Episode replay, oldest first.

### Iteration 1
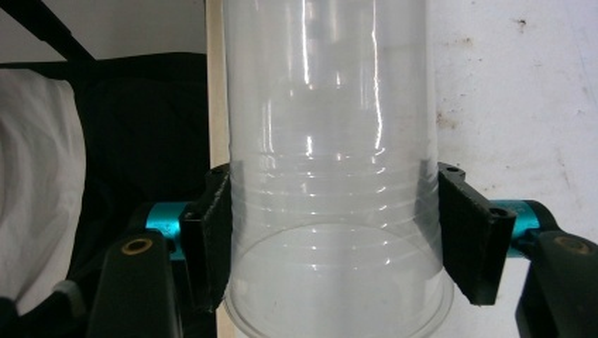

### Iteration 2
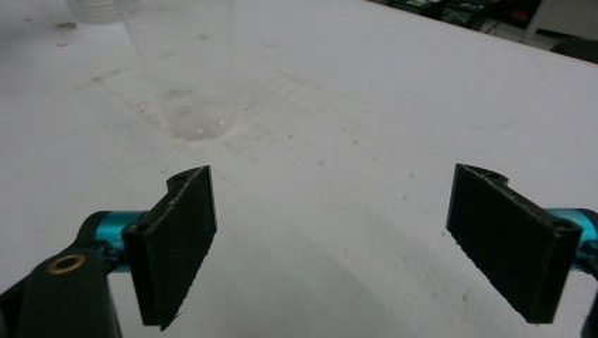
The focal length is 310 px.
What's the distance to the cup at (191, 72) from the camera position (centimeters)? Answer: 17.5 cm from the camera.
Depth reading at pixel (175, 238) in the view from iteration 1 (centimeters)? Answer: That's 6.9 cm.
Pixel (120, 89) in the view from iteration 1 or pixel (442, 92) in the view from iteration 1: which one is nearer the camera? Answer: Pixel (442, 92) in the view from iteration 1 is nearer the lens.
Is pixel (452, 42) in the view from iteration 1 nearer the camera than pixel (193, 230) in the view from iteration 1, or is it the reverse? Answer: The closer one is pixel (193, 230) in the view from iteration 1.
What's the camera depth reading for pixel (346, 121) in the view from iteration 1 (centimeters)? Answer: 7.9 cm or so.
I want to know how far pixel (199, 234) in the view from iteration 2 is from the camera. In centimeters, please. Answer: 8.9 cm, roughly.
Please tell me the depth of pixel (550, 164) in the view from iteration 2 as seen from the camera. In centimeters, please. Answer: Roughly 20.2 cm.
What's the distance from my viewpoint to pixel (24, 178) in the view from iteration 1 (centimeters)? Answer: 33.6 cm from the camera.
